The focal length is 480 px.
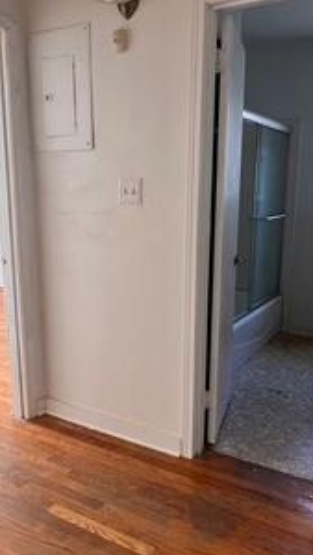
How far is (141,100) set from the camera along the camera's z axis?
85.0 inches

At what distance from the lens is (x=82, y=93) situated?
90.3 inches

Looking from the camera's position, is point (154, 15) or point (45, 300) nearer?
point (154, 15)

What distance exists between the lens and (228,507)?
6.46ft

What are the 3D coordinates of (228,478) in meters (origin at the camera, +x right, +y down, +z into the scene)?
(0.33, 0.93, 2.17)

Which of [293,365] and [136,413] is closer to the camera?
[136,413]

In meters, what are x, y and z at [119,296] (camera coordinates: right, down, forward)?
(-0.19, 0.10, 2.39)

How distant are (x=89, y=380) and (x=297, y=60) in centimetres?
325

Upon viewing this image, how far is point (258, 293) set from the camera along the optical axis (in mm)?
3929

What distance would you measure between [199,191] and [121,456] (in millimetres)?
1335

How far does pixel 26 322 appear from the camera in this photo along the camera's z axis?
261 cm

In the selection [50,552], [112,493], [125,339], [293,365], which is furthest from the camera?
[293,365]

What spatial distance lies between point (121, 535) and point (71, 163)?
1696 mm

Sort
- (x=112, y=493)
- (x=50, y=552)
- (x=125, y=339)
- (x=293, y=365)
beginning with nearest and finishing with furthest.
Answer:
1. (x=50, y=552)
2. (x=112, y=493)
3. (x=125, y=339)
4. (x=293, y=365)

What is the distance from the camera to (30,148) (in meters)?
2.50

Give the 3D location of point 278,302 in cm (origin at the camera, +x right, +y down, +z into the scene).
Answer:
(110, 23, 433)

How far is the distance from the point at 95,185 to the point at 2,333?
2287 millimetres

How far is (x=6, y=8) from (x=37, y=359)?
1790 millimetres

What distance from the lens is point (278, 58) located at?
4.20 meters

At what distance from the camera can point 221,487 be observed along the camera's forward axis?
6.89 ft

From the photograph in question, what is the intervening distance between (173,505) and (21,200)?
5.37 ft

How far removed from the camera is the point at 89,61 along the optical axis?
2.26 m

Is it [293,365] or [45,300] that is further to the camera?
[293,365]
